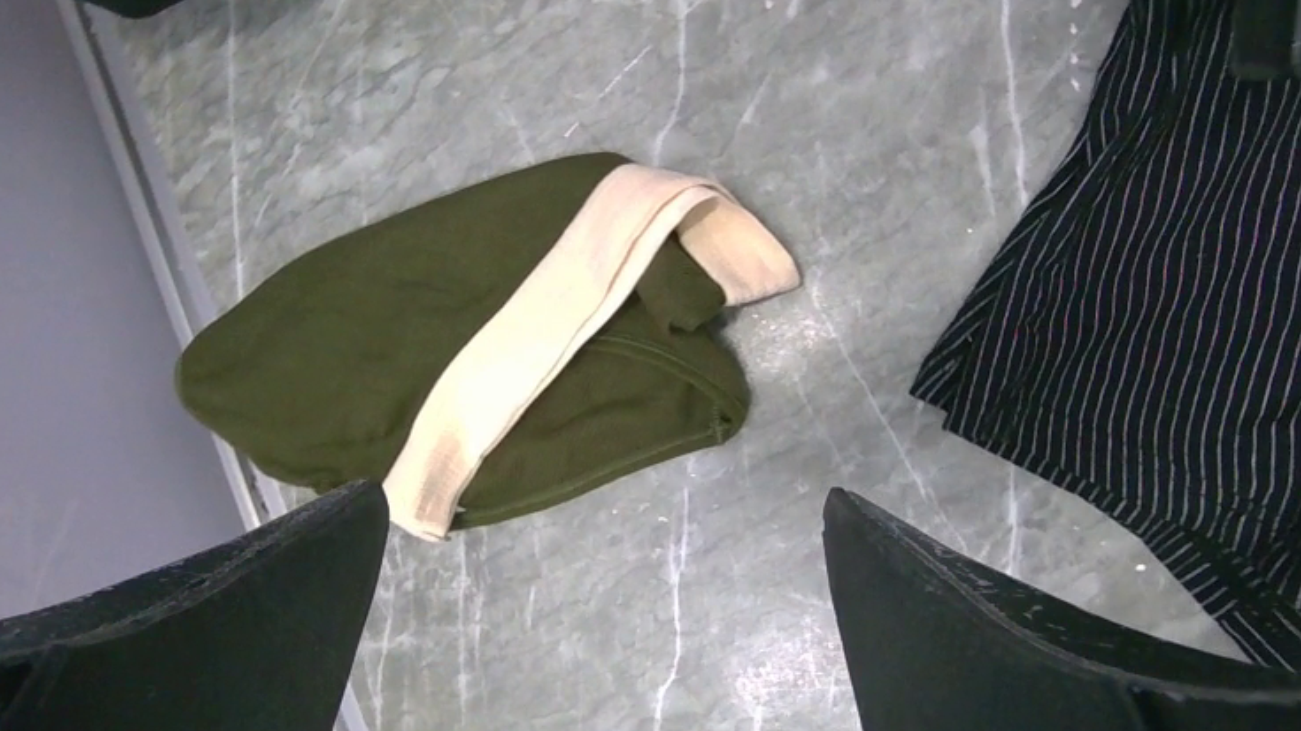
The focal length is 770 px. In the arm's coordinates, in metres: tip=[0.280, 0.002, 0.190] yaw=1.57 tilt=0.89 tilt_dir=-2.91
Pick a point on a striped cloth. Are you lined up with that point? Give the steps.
Striped cloth: at (1153, 361)
Going straight down, the gripper lands at: (737, 443)
Gap right in the picture ≈ 0.149 m
Gap up in the picture ≈ 0.034 m
Picture right, in the arm's axes = (cos(yaw), sin(yaw)) = (cos(1.57), sin(1.57)) = (0.001, 1.000)
Picture up, in the arm's axes = (-sin(yaw), cos(yaw)) = (-1.000, 0.001)
Move = gap right · picture right + gap up · picture up = 0.149 · (0.001, 1.000) + 0.034 · (-1.000, 0.001) = (-0.034, 0.149) m
New position = tip + move = (0.280, 0.002) + (-0.034, 0.149) = (0.246, 0.151) m
Length of the move = √((-0.034)² + 0.149²) = 0.153 m
Lined up (within 0.02 m)? 0.153 ≥ 0.02, so no
